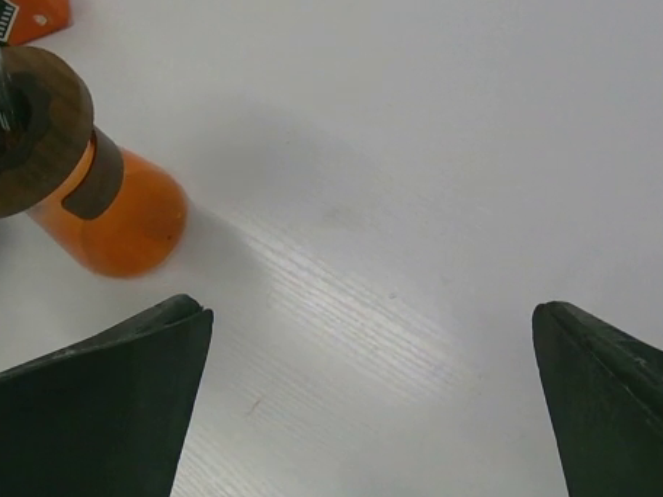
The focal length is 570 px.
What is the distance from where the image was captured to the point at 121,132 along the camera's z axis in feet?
1.542

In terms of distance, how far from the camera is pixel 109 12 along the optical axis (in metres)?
0.517

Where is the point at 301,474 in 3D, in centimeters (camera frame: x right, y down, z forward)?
(-1.8, 13.9, 35.4)

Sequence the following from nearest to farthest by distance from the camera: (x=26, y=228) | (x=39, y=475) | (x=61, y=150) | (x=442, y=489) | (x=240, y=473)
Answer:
(x=39, y=475) < (x=61, y=150) < (x=442, y=489) < (x=240, y=473) < (x=26, y=228)

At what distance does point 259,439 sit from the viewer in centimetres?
36.7

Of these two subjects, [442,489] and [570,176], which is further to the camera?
[570,176]

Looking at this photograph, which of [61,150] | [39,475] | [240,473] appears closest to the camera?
[39,475]

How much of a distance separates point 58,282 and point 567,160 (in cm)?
37.8

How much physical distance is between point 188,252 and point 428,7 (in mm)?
269

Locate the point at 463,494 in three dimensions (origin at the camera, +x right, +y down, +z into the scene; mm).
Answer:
(78, 145, 332)

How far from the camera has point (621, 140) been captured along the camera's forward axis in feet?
1.259

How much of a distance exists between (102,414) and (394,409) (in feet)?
0.917

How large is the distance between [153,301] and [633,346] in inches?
14.22

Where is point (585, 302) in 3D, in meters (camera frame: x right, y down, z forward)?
(0.162, 0.035, 0.353)

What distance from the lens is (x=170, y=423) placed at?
0.420ft

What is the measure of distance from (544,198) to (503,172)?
3.4cm

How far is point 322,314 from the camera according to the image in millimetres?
386

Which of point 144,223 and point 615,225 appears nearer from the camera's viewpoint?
point 615,225

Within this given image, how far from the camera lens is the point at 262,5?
48.7cm

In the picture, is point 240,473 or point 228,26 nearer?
point 240,473

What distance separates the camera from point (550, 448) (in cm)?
33.0

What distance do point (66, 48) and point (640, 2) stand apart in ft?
1.572

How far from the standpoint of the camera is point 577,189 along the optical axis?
378 millimetres
